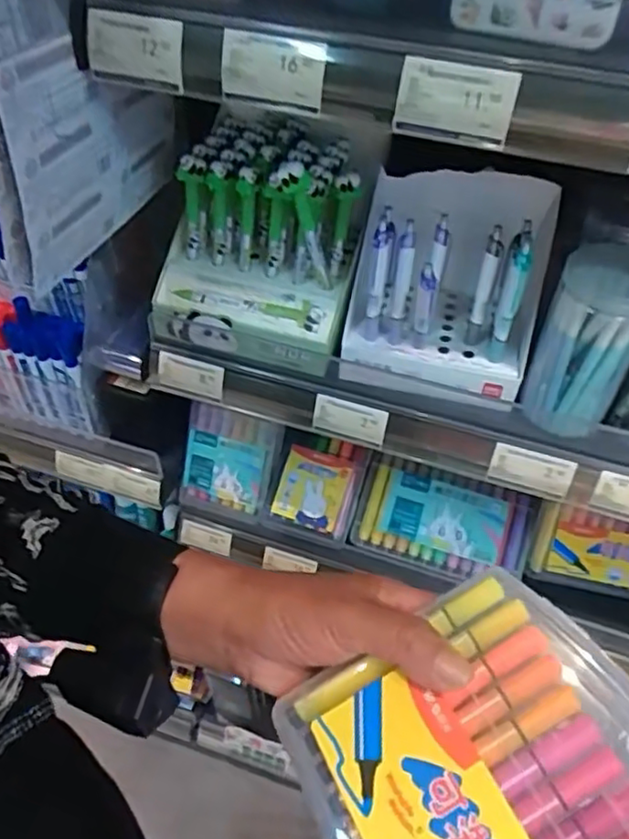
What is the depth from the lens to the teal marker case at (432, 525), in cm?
73.6
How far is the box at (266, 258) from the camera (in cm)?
57.7
